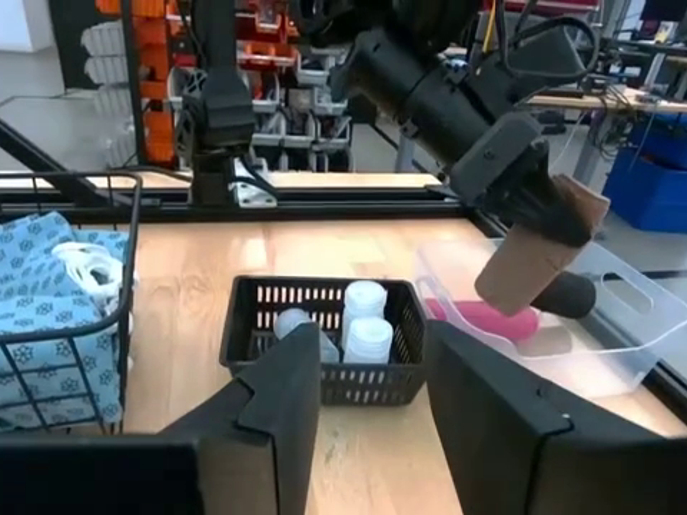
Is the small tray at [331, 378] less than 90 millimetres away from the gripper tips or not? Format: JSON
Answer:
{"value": false}
